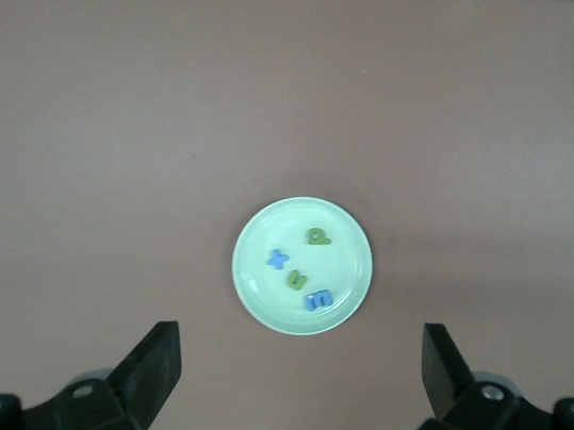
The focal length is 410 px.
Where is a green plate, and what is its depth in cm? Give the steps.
Location: (300, 265)
Endpoints: (232, 266), (372, 266)
Size in pixels = 372 - 232 = 140 px
True size ~ 20.2 cm
Depth = focal length * true size / size in pixels = 410 * 20.2 / 140 = 59.2 cm
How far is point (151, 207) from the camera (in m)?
0.611
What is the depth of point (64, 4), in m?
0.608
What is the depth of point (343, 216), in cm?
60.1
